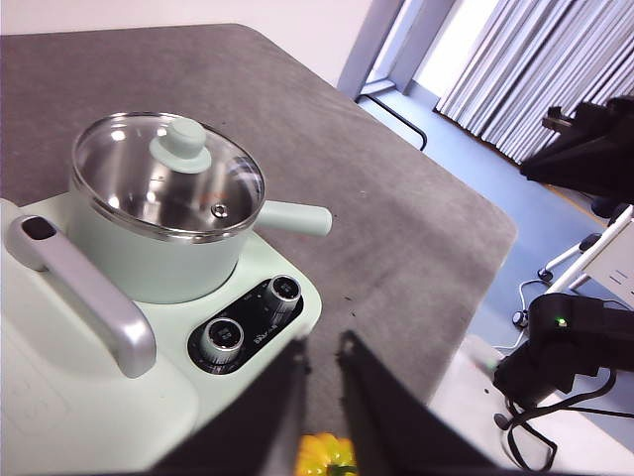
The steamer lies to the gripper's left.
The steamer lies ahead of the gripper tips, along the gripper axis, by 0.21 m.
